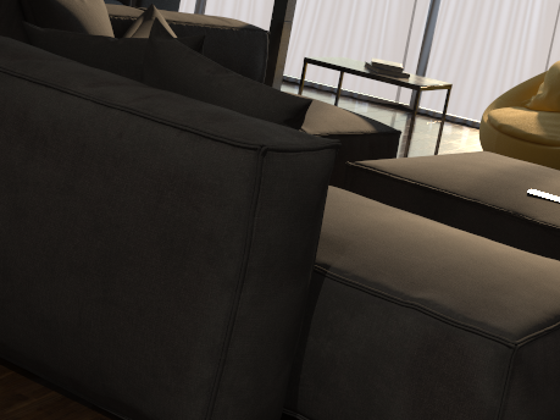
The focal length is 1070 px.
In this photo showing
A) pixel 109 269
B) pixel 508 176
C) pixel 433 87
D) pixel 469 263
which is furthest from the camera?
pixel 433 87

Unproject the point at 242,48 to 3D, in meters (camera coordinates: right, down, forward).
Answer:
(-0.16, -0.72, 4.88)

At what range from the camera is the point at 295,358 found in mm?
2439

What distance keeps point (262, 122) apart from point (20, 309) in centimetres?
68

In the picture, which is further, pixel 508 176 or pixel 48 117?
pixel 508 176

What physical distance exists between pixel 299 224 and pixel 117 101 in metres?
0.48

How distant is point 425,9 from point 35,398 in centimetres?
620

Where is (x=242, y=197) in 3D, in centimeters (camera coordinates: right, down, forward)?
(-7, -3, 214)

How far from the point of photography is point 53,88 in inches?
96.3

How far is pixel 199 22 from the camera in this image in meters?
4.71

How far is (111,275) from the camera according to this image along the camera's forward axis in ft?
7.54

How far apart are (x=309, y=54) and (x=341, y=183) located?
434cm

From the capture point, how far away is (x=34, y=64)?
255 cm

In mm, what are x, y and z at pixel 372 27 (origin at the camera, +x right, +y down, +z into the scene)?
(707, -1407, 8265)

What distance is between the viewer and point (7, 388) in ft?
8.23

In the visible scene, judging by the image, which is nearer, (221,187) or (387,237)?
(221,187)

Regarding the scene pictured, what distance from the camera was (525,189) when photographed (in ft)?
11.7

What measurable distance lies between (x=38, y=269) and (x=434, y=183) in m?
1.54

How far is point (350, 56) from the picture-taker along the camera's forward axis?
8359mm

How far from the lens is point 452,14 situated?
806 centimetres

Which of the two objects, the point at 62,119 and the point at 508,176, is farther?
the point at 508,176

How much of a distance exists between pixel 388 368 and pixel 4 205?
0.90 metres

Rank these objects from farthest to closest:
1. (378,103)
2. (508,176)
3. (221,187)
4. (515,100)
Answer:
(378,103), (515,100), (508,176), (221,187)
